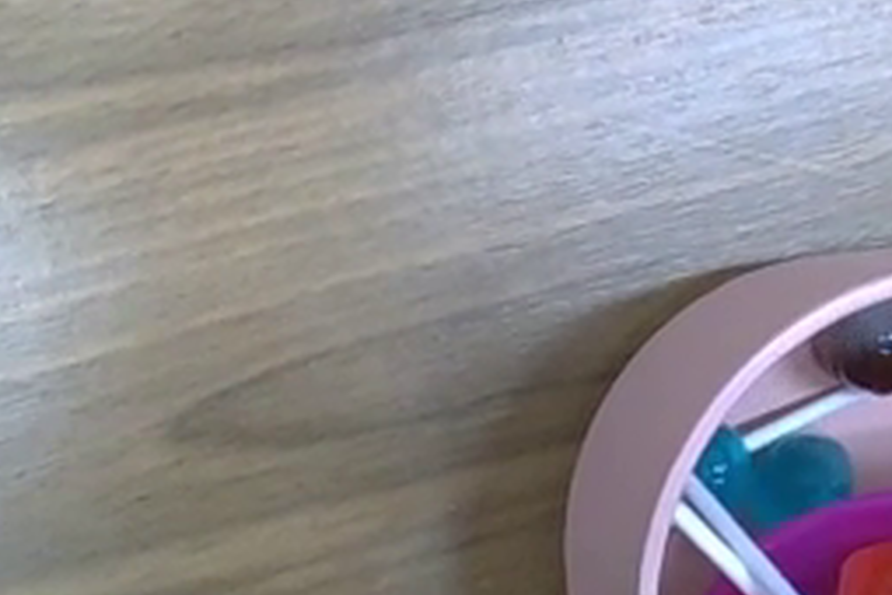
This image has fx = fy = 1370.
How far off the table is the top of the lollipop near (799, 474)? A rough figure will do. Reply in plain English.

Measured up from the table, the highest point of the lollipop near (799, 474) is at 16mm.

